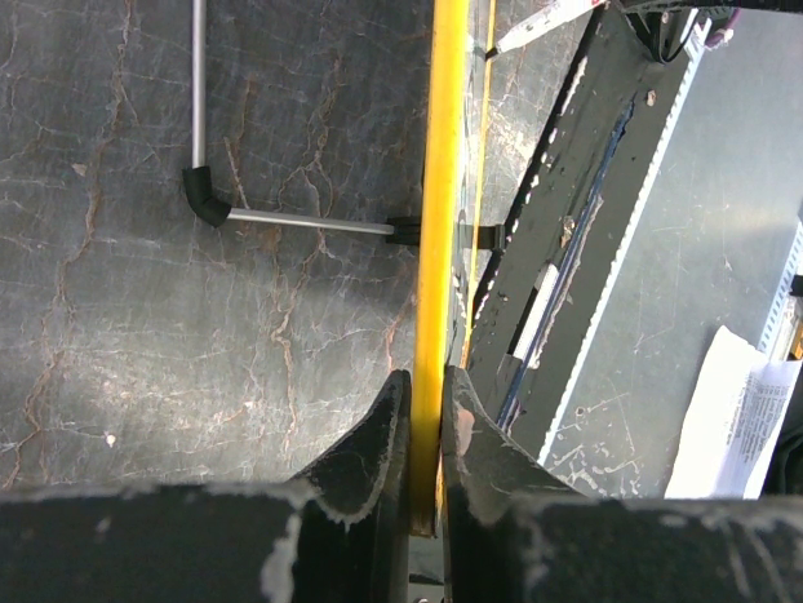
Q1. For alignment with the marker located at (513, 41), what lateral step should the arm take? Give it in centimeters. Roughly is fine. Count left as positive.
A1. -4

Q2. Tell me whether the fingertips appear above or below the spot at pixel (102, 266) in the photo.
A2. below

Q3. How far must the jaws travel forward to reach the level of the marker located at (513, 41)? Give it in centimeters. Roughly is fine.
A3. 15

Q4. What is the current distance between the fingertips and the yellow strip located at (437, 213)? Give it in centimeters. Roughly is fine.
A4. 6

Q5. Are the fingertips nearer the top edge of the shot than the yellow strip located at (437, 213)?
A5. no

